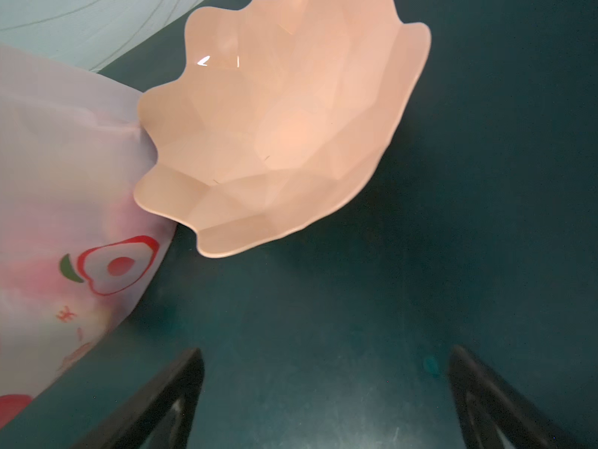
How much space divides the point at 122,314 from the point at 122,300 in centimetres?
1.7

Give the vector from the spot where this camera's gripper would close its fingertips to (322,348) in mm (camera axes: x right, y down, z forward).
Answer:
(11, 39, 93)

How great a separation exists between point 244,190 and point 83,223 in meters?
0.12

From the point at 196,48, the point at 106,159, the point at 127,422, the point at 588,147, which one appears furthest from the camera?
the point at 196,48

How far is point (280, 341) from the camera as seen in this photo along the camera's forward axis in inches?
8.02

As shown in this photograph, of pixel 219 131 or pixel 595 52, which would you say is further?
pixel 219 131

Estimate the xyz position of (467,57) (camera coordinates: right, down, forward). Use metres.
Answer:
(0.143, -0.133, 0.198)

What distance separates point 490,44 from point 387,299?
0.21 m

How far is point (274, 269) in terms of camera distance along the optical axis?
223 mm

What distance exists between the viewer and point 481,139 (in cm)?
17.7

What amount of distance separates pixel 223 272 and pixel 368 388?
0.15m

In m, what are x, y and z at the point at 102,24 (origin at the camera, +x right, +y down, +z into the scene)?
(-0.317, -0.305, 0.431)

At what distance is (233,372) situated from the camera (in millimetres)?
214

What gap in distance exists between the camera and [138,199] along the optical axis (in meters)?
0.21

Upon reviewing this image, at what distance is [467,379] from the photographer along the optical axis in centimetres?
7.7

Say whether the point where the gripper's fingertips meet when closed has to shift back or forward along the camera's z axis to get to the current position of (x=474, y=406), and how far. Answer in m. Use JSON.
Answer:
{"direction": "back", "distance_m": 0.021}

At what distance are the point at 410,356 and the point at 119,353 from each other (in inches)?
10.97

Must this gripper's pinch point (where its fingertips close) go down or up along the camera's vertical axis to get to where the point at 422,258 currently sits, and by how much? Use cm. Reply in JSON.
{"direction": "up", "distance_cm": 2.5}

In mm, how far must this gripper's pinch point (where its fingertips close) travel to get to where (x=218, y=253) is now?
88

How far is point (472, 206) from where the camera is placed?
0.17 metres

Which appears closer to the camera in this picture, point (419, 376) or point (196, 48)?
point (419, 376)

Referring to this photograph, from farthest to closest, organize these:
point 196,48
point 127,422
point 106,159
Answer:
point 196,48
point 106,159
point 127,422

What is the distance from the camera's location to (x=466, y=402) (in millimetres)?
79

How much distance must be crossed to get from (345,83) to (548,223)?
0.18 meters

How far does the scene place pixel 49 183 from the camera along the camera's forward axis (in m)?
0.19

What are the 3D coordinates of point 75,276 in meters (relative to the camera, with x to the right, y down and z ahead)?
(-0.172, 0.038, 0.212)
